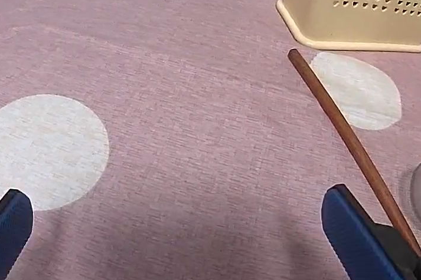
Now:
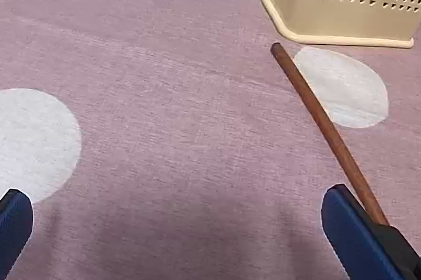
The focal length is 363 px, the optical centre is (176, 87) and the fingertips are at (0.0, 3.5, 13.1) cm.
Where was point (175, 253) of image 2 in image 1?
[204, 251]
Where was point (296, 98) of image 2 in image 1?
[314, 102]
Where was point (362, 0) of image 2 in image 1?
[375, 6]
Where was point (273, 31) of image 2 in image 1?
[289, 38]
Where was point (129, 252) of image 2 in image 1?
[160, 251]
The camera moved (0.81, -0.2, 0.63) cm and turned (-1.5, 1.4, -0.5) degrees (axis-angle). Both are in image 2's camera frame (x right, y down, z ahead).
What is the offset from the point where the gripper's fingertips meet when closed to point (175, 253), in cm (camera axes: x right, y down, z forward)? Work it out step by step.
Match in image 1: (204, 251)
Lens distortion: too large to triangulate
Depth ≈ 13.4 cm
Right of the camera ≈ 0.0 cm
Down from the camera ≈ 6.6 cm
From the fingertips = (right, down, depth) − fingertips = (0.0, 6.6, 13.4) − (0.0, 3.5, 13.1) = (0.0, 3.1, 0.3) cm
If I closed now, would that point be between the fingertips? no
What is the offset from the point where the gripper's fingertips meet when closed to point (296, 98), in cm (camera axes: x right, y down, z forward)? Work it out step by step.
Match in image 1: (314, 102)
Lens distortion: small
Corrected for the turn = (314, 102) rotated by (1.5, -1.4, 0.5) degrees = (304, 94)
Parallax in x = 304 − 296 = 8 px, too small to triangulate
Depth ≈ 20.1 cm
Right of the camera ≈ 6.9 cm
Down from the camera ≈ 0.7 cm
From the fingertips = (right, down, depth) − fingertips = (6.9, 0.7, 20.1) − (0.0, 3.5, 13.1) = (6.9, -2.8, 7.0) cm
If I closed now, would that point be between the fingertips? no
